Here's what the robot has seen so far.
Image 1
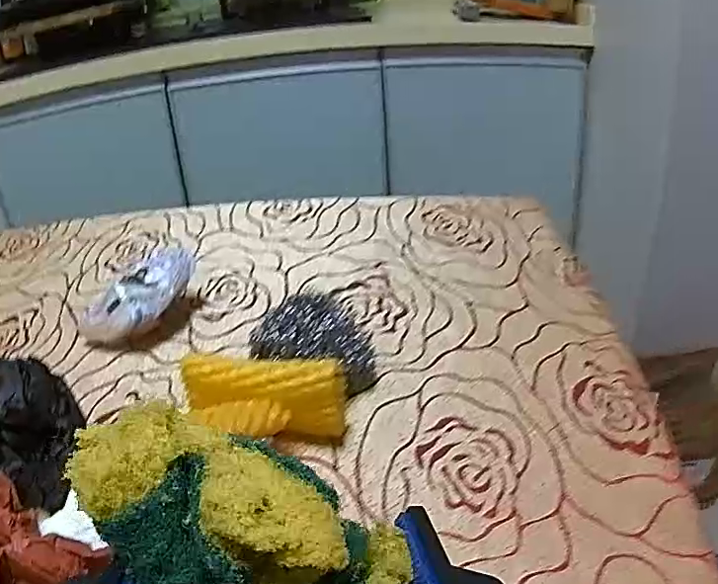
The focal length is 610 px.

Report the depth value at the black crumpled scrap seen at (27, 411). around 23.1cm
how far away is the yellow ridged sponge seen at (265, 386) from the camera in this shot around 26.8cm
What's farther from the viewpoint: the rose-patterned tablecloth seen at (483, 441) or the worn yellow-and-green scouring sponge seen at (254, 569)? the rose-patterned tablecloth
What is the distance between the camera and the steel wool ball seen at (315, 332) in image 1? around 30.8cm
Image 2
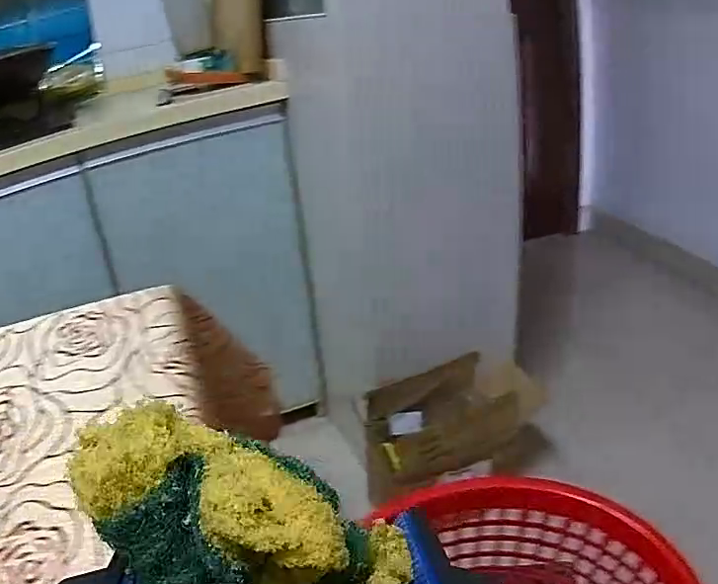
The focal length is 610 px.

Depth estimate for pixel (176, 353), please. around 45.7cm
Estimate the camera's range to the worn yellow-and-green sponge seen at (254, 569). around 8.5cm
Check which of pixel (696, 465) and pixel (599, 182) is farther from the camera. pixel (599, 182)
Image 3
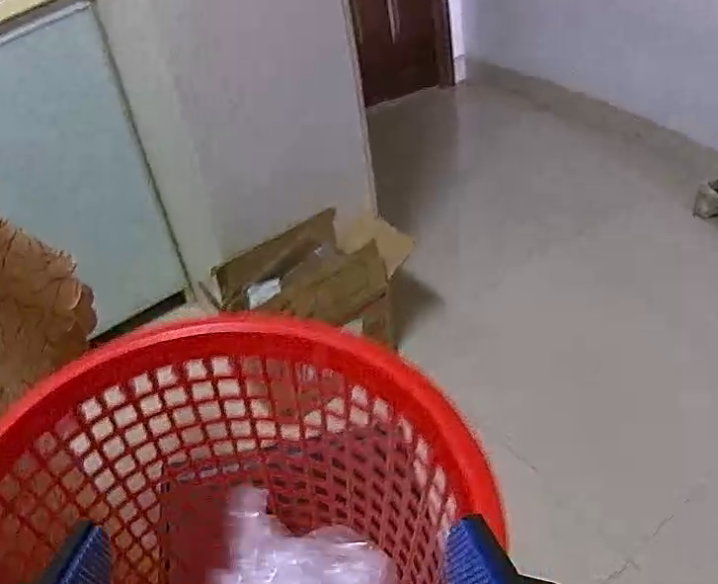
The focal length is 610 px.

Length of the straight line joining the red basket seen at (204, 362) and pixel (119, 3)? around 80.4cm
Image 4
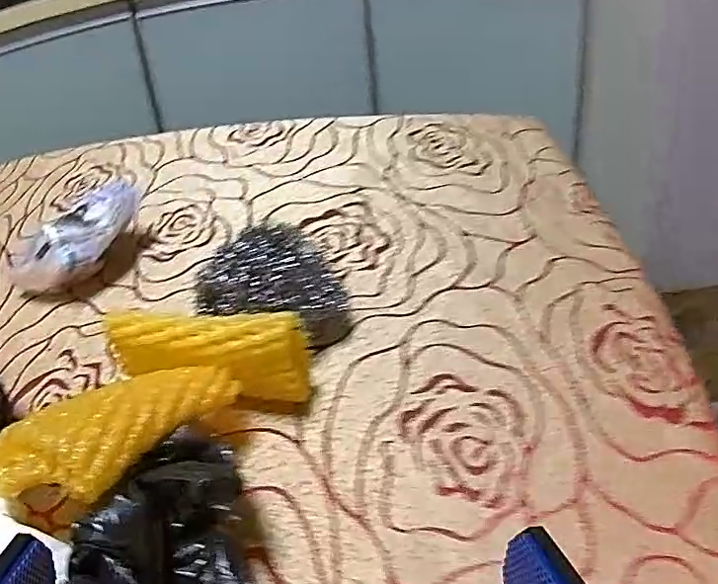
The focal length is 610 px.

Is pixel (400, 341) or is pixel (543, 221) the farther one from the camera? pixel (543, 221)
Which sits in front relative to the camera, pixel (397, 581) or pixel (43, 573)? pixel (43, 573)
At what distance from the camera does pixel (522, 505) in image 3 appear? around 89.6cm
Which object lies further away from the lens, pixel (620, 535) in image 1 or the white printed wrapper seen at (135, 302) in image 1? the white printed wrapper seen at (135, 302) in image 1
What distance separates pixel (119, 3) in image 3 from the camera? around 82.2cm
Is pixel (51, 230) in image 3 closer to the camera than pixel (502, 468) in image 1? no
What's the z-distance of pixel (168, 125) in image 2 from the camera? around 102.5cm
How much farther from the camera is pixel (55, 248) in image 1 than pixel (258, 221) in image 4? 15.4cm
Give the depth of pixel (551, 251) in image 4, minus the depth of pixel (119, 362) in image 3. 7.7cm
